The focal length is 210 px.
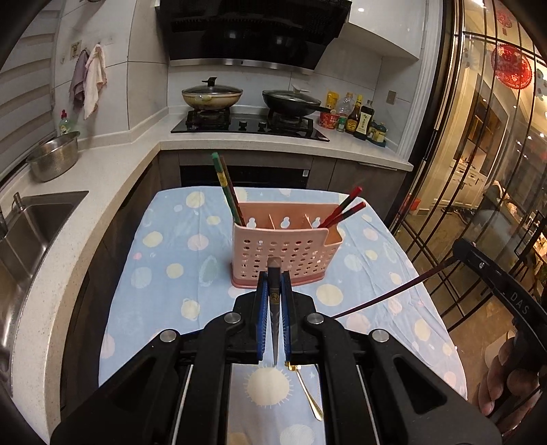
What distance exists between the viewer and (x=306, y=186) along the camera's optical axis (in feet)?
3.326

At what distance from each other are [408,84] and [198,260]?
4.733ft

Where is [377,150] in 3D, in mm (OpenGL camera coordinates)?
(602, 414, -1067)

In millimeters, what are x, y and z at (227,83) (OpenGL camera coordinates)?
(-294, 869, -1086)

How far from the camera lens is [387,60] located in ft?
3.325

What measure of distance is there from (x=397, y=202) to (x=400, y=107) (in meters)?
0.625

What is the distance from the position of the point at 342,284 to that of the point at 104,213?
0.547 metres

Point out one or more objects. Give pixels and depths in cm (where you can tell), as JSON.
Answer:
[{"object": "gold spoon", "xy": [305, 390], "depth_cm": 23.4}, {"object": "steel bowl", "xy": [55, 157]}, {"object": "blue dotted tablecloth", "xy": [178, 246], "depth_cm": 40.7}, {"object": "pink perforated utensil holder", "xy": [280, 249], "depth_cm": 31.1}, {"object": "dark brown chopstick", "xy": [274, 267]}, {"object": "sink", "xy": [30, 219]}]

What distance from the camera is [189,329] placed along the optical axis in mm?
282

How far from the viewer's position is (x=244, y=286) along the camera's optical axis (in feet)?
1.194

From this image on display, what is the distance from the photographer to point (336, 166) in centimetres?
96.0

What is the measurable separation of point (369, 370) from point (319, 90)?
4.973 ft

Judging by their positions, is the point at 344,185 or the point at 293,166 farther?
the point at 344,185

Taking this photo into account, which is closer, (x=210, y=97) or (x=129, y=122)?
(x=129, y=122)

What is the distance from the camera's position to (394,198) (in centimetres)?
117.4

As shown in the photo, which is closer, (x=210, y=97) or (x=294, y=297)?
(x=294, y=297)

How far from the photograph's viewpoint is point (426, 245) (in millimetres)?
994

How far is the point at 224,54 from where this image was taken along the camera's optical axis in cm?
90.4
